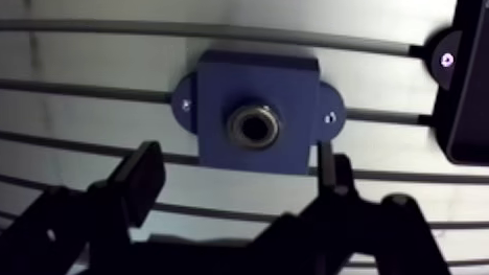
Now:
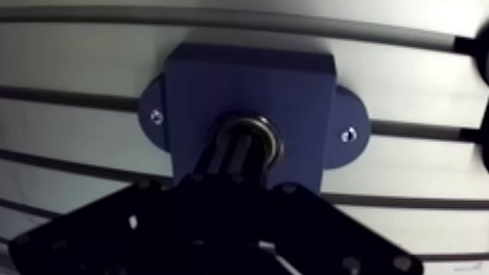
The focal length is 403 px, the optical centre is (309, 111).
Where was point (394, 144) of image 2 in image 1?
[364, 127]
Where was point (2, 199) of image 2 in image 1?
[39, 183]
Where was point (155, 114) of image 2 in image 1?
[185, 104]
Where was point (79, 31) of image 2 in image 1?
[125, 40]
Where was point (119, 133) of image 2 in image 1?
[153, 120]
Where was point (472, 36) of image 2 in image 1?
[422, 44]
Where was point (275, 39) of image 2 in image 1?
[275, 48]
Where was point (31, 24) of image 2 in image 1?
[84, 34]
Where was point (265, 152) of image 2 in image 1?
[269, 131]
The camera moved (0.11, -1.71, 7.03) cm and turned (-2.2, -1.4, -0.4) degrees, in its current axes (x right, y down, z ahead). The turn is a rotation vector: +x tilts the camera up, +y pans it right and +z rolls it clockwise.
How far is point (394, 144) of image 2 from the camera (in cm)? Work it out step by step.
In image 1: (364, 127)
Lens distortion: small
Corrected for the turn = (364, 127) rotated by (2.2, 1.4, 0.4) degrees = (374, 112)
Disparity in y = 112 - 144 = -32 px
Pixels from centre = 112 - 111 = 1 px
Depth = (focal length * move down - pixels from centre * move ahead) / disparity = (403 * (-1.71) - 1 * 7.03) / (-32) = (-689.13 - 7.03) / (-32) = -696.16 / (-32) = 21.8 cm
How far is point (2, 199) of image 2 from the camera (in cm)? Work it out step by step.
In image 1: (39, 183)
Lens distortion: too large to triangulate
Depth by eye ≈ 24.6 cm
